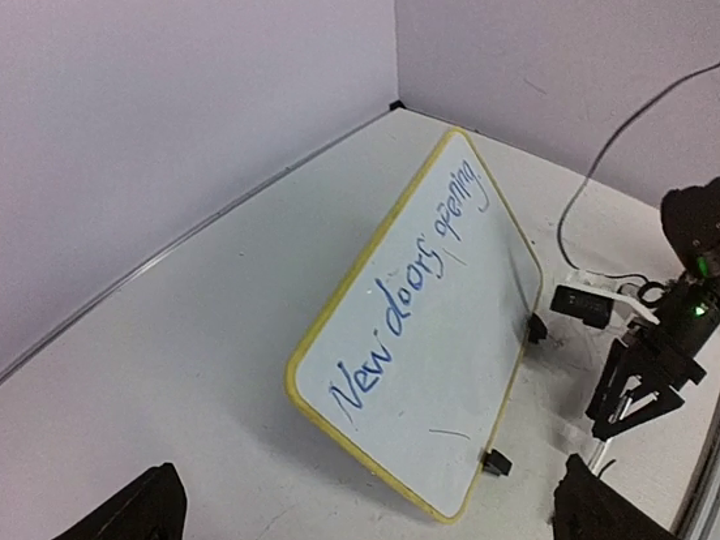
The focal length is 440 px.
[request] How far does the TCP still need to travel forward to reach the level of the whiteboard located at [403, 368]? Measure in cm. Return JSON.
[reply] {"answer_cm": 17.8}
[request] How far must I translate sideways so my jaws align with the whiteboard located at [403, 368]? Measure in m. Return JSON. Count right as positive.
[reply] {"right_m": 0.021}
